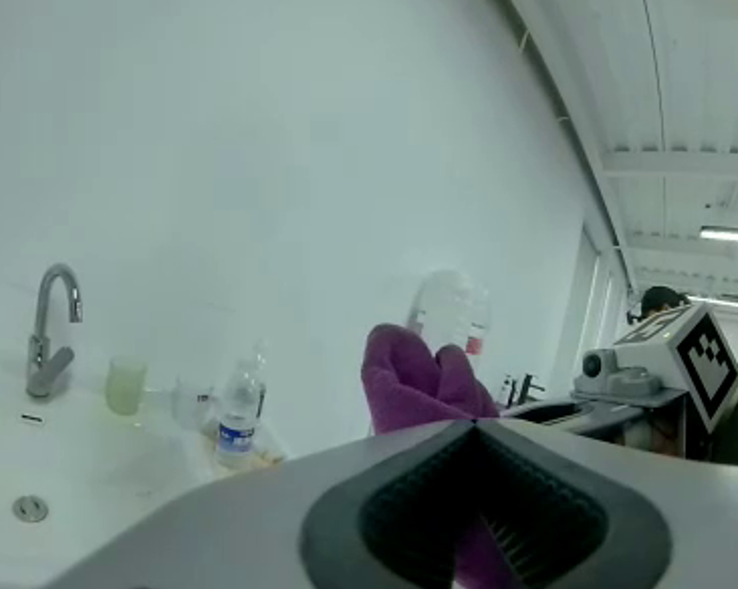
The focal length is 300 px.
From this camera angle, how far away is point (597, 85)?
4.478ft

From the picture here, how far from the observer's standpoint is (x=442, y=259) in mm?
1161

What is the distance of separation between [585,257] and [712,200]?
1437mm

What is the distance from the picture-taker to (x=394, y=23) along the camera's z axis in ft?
2.75

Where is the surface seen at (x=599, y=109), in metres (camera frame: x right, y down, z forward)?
(1.577, -1.370, 1.538)

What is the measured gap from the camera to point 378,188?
37.24 inches

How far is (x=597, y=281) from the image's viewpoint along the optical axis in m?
2.92

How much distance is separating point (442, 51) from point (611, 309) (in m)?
3.73

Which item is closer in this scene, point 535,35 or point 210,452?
point 210,452

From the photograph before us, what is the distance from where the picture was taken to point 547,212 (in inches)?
67.03

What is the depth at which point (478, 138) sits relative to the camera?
1190 millimetres

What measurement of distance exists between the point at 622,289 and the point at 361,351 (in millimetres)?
4010

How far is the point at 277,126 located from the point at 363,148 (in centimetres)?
26.8

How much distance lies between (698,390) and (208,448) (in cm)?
78.2

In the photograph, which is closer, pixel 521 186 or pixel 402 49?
pixel 402 49

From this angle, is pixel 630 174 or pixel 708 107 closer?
pixel 708 107

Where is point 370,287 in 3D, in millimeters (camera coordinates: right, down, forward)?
(2, -22, 985)

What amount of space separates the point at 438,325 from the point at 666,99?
2146 millimetres

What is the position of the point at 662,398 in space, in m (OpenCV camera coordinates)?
(0.166, 0.068, 0.121)

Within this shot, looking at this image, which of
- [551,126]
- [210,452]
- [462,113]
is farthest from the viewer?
[551,126]

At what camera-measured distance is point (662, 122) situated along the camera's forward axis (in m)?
1.28

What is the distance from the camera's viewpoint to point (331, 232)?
88.3cm

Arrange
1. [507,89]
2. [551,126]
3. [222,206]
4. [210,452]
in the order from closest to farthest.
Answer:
1. [210,452]
2. [222,206]
3. [507,89]
4. [551,126]
